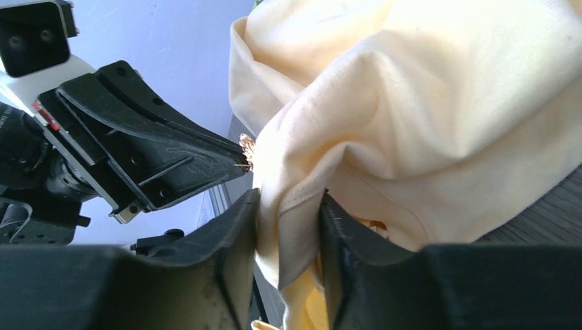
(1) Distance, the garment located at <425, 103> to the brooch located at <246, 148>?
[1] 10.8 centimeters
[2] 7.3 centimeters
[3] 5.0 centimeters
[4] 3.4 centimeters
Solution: 1
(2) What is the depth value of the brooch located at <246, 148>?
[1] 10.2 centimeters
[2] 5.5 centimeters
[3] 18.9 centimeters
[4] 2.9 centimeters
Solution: 3
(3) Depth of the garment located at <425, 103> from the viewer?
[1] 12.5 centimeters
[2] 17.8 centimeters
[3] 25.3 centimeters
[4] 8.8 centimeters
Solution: 1
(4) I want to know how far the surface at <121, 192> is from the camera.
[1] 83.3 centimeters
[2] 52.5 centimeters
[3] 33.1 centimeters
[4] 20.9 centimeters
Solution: 4
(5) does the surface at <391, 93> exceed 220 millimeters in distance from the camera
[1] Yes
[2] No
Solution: 2
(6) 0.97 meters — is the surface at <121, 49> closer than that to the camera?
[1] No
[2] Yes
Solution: 2
